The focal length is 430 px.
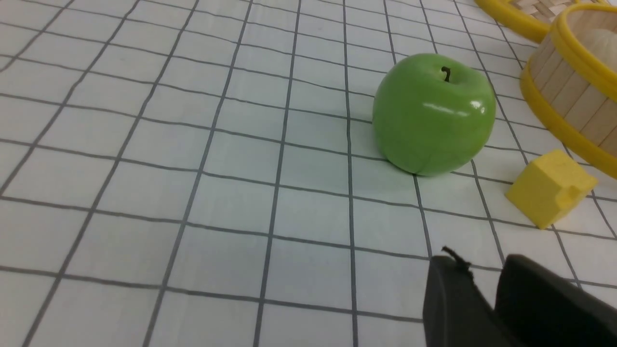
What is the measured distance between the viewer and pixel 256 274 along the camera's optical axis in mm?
230

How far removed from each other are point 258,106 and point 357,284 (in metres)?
0.157

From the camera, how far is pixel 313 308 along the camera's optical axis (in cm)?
22.3

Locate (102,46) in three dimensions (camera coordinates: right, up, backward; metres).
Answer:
(-0.161, 0.103, -0.339)

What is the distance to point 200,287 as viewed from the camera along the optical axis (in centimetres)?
21.9

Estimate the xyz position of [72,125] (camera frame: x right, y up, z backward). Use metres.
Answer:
(-0.151, 0.034, -0.276)

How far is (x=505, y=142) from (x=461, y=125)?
0.121 m

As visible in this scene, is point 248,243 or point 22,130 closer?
point 248,243

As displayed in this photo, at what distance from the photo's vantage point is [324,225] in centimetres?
26.2

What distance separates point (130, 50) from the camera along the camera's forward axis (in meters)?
0.342

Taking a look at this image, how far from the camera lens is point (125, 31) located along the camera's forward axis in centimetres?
35.8

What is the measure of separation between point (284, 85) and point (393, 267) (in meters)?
0.176

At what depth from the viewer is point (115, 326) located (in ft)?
0.652

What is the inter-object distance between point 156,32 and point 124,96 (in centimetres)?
9.1

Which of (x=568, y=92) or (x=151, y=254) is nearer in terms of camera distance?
(x=151, y=254)

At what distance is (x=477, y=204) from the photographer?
0.304 m

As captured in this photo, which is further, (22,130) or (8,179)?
(22,130)

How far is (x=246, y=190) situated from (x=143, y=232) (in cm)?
6.4

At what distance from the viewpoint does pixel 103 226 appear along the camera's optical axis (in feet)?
0.760

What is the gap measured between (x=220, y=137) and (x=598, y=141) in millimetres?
304

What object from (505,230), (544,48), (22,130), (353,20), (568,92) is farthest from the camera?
(353,20)

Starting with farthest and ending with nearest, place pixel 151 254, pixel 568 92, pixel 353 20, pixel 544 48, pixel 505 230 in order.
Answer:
1. pixel 353 20
2. pixel 544 48
3. pixel 568 92
4. pixel 505 230
5. pixel 151 254

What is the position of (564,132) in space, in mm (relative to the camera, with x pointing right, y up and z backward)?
(219, 40, -378)
